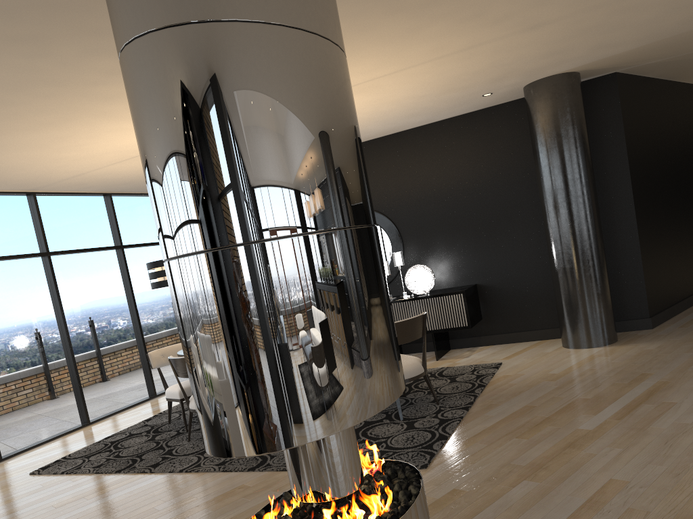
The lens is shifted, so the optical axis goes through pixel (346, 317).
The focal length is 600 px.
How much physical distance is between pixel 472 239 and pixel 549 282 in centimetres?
101

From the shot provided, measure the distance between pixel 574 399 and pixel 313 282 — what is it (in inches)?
135

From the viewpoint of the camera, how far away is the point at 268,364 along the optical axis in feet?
5.49

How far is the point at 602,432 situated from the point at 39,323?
19.1 ft

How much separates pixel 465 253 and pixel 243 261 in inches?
229

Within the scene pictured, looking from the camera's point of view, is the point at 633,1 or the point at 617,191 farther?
the point at 617,191

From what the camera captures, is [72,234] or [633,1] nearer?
[633,1]

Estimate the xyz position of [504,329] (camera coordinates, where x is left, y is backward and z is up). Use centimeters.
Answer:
(-188, -712, -15)

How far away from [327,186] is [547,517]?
199cm

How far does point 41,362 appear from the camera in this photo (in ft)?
21.6

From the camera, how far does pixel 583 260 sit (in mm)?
5992

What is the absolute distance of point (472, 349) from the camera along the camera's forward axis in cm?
717

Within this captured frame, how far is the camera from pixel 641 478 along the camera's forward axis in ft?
10.0

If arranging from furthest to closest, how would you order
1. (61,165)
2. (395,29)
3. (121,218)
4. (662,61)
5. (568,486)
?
(121,218) → (662,61) → (61,165) → (395,29) → (568,486)

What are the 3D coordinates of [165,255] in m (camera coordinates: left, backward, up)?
(0.52, -1.73, 0.18)

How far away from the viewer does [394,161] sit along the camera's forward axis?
7.32 meters

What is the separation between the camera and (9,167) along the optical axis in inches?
213

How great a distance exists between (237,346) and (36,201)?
6132 mm

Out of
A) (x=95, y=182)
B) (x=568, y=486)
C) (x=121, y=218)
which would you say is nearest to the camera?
(x=568, y=486)

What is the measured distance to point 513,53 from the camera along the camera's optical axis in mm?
4794

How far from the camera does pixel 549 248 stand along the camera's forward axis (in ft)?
20.4

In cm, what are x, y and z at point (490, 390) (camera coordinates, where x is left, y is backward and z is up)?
(-126, -525, -65)
